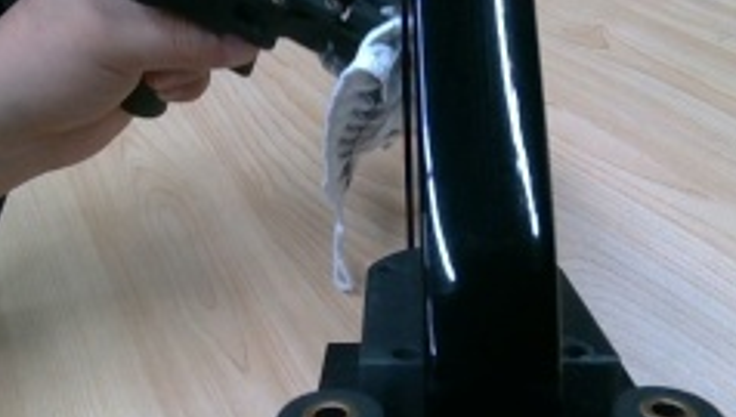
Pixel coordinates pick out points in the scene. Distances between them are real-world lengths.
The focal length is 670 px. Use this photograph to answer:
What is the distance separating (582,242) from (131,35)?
217 millimetres

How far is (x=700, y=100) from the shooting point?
14.58 inches

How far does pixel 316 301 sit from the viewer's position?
1.107 ft

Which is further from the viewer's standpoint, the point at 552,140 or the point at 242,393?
the point at 552,140

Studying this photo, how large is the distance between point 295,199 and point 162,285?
0.291ft

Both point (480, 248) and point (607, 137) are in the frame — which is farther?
point (607, 137)

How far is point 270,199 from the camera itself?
40.4cm

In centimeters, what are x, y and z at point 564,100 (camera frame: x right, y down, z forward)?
(11.8, -6.4, 40.1)

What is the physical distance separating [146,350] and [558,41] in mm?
317

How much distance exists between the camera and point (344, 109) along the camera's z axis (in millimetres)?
256

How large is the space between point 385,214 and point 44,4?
18.5 cm

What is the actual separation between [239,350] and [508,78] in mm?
280

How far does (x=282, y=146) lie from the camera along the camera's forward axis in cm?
43.8

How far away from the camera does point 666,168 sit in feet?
1.12

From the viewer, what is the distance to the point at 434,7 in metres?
0.07

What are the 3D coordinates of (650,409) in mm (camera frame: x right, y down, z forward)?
(30, 22, 69)

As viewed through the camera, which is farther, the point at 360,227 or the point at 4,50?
the point at 360,227

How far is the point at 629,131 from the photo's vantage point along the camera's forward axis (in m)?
0.37

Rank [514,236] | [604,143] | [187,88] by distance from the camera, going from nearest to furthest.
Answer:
1. [514,236]
2. [187,88]
3. [604,143]

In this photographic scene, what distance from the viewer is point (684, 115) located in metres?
0.37

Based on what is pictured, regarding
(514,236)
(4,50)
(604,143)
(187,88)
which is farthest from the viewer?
(604,143)

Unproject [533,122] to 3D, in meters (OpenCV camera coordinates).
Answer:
(0.017, -0.009, 0.069)

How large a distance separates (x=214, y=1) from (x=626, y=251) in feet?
0.68
